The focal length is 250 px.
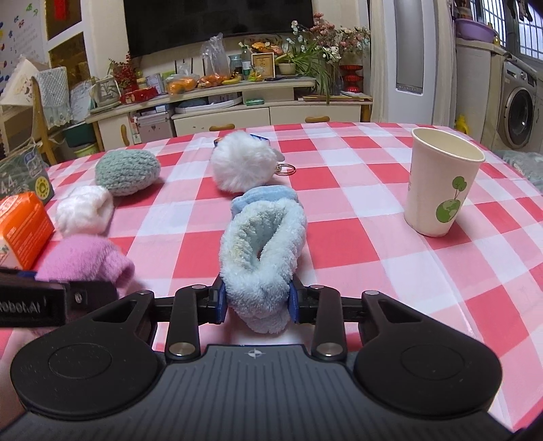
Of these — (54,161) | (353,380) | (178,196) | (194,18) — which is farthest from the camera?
(54,161)

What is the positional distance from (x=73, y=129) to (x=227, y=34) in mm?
1185

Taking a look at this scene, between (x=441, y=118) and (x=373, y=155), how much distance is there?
45.81 inches

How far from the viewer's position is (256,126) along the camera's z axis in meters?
1.298

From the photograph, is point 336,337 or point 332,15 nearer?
point 336,337

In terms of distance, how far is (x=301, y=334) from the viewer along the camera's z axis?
13.5cm

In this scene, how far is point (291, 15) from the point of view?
1134 mm

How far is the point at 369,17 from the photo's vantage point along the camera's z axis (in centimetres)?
110.2

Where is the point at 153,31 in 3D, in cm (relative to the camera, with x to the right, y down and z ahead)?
(-63.6, -112.5, 116.6)

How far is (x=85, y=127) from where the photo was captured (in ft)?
4.334

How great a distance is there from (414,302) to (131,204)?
0.321 meters

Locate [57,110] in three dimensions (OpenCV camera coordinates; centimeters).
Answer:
(-131.6, -68.6, 117.6)

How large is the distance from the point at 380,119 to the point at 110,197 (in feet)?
4.514

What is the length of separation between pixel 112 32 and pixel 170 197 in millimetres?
1715

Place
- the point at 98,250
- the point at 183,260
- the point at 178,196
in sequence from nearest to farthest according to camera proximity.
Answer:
1. the point at 98,250
2. the point at 183,260
3. the point at 178,196

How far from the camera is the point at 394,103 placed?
112.1 centimetres

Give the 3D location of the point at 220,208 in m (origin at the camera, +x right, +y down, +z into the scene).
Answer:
(-0.039, -0.005, 0.270)

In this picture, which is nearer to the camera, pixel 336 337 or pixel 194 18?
pixel 336 337

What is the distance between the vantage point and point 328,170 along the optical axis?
319mm

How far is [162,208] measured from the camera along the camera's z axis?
28.4 cm

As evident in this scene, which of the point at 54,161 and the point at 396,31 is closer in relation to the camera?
the point at 396,31

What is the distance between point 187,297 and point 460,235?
0.256 metres

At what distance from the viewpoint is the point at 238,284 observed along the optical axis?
110 millimetres
